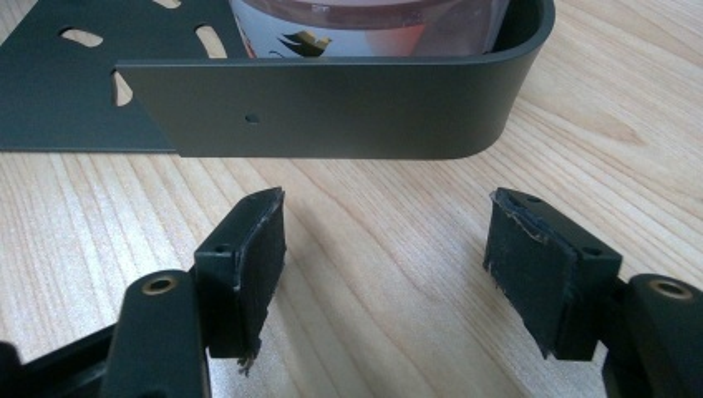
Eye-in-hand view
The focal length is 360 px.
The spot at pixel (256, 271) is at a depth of 7.0 cm.
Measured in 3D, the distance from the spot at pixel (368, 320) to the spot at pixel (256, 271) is 4.3 cm.
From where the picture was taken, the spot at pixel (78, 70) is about 15.6 cm away.
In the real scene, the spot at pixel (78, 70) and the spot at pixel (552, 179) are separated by 19.6 cm, point to point.
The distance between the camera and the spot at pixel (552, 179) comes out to 12.0 cm.
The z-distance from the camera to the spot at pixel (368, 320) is 10.0 cm.
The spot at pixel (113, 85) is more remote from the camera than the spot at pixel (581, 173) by 3.0 cm.
